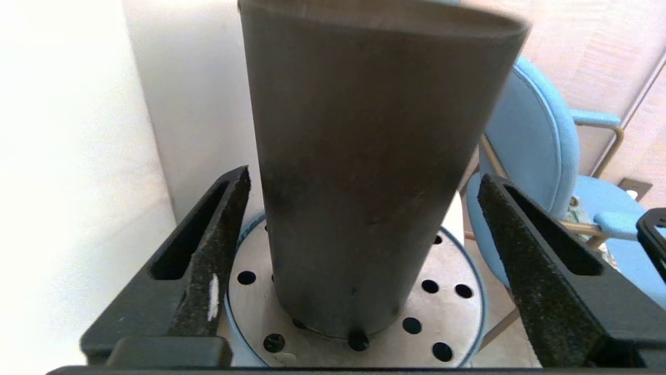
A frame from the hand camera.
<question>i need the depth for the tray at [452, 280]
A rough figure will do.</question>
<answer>In this image, the depth of the tray at [452, 280] is roughly 7 in.</answer>
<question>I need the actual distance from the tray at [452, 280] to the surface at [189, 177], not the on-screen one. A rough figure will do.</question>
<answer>The distance from the tray at [452, 280] to the surface at [189, 177] is 6 in.</answer>
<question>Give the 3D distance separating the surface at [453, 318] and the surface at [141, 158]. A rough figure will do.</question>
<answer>The 3D distance between the surface at [453, 318] and the surface at [141, 158] comes to 6 in.</answer>
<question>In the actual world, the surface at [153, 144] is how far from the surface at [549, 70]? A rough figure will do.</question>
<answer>The surface at [153, 144] and the surface at [549, 70] sit about 47 in from each other.</answer>
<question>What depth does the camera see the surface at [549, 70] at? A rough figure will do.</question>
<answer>The surface at [549, 70] has a depth from the camera of 40 in.</answer>
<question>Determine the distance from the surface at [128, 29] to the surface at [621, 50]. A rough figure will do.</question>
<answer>Measured in 3D, the distance from the surface at [128, 29] to the surface at [621, 50] is 51 in.</answer>
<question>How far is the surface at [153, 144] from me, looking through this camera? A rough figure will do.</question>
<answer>The surface at [153, 144] lies at roughly 5 in from the camera.</answer>
